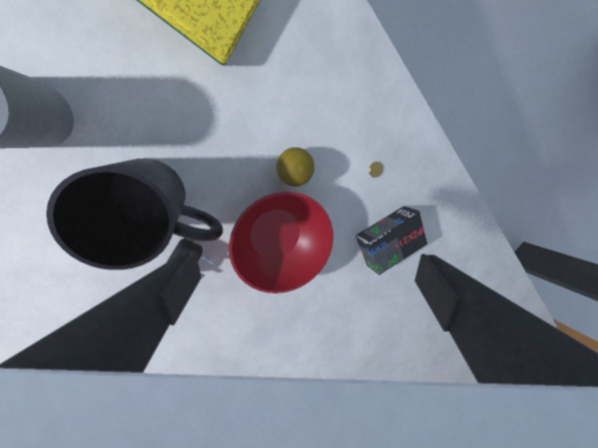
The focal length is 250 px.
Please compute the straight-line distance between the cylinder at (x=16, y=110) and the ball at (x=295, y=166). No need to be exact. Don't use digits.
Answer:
One hundred eighty-seven millimetres.
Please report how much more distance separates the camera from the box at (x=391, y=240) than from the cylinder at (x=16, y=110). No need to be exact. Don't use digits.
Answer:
One hundred seventy-seven millimetres.
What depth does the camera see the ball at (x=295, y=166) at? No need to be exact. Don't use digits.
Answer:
Two hundred forty millimetres.
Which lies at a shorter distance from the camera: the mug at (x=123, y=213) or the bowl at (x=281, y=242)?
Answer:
The mug.
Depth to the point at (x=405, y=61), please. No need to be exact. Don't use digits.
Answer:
One thousand sixty-one millimetres.
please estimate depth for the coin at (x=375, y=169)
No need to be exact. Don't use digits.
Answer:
Three hundred thirteen millimetres.
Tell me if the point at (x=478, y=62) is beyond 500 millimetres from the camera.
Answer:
Yes.
